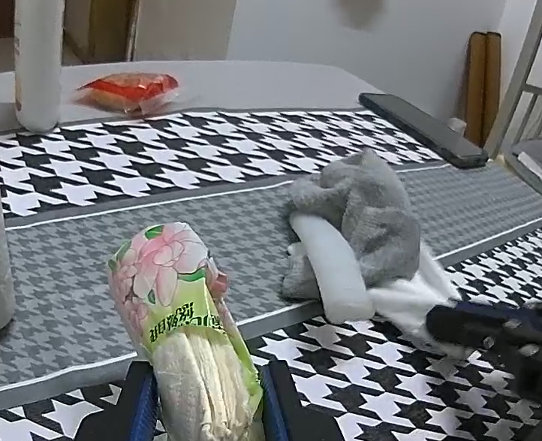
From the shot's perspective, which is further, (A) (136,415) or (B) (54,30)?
(B) (54,30)

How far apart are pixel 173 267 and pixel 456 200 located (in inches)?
13.26

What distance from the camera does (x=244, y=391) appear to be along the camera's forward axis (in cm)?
10.3

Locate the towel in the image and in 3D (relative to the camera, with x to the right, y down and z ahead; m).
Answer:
[362,212], at (0.050, -0.004, 0.249)

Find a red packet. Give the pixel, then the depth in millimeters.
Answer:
(130, 89), 376 millimeters

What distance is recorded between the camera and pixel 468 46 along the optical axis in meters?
2.078

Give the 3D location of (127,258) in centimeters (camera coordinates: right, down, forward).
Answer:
(-4.0, 1.0, 12.3)

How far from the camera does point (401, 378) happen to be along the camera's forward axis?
8.21 inches

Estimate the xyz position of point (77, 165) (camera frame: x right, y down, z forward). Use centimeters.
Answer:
(-13.2, -3.9, 29.8)

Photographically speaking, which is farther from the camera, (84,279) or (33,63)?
(33,63)

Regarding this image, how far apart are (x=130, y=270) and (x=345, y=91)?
524 mm

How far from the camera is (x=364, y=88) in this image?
2.070ft

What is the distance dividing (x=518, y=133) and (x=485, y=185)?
129.7 cm

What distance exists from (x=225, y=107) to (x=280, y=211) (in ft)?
0.580

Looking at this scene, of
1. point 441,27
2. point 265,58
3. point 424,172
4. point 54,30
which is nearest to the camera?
point 54,30

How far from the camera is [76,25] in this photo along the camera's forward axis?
9.186 feet

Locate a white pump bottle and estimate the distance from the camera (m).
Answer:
(40,32), 0.281 m

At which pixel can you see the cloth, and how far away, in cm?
(411, 291), 23.5 cm

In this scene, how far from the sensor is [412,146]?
0.481 meters

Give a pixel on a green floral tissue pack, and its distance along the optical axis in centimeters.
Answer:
(194, 333), 10.5 centimeters

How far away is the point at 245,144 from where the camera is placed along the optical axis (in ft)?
1.230

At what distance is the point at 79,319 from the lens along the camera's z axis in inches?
7.49
